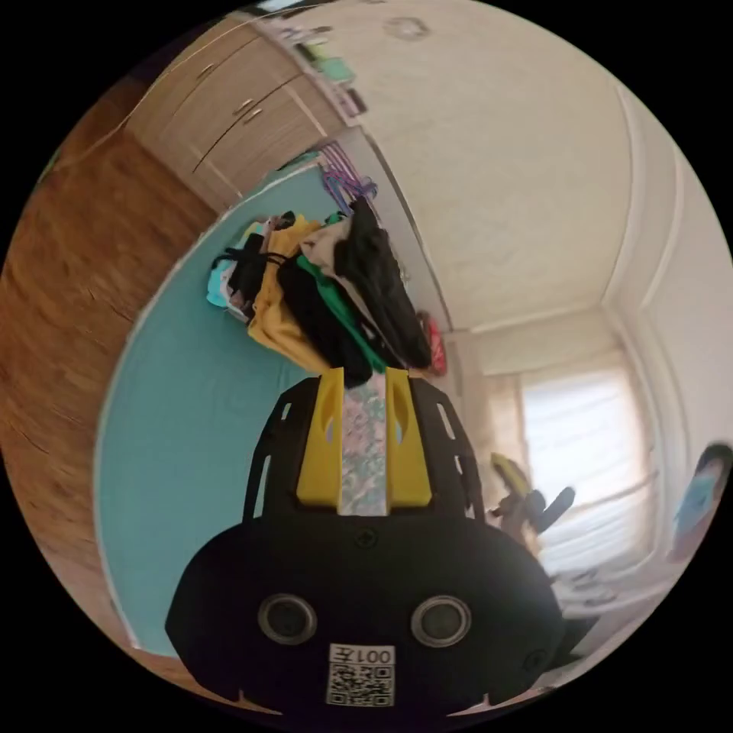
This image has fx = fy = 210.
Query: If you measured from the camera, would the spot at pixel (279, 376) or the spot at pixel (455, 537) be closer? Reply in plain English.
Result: The spot at pixel (455, 537) sits closer.
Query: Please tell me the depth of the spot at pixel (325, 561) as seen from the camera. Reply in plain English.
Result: 4.1 cm.
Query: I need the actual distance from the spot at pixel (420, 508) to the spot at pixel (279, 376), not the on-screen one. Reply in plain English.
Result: They're about 42.4 cm apart.
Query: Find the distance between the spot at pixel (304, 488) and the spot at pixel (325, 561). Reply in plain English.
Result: 2.7 cm
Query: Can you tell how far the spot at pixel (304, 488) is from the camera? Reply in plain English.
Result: Around 6.4 cm.
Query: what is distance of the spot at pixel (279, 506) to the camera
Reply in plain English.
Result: Looks like 5.8 cm.
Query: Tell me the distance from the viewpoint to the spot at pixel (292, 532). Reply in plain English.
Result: About 4.7 cm from the camera.
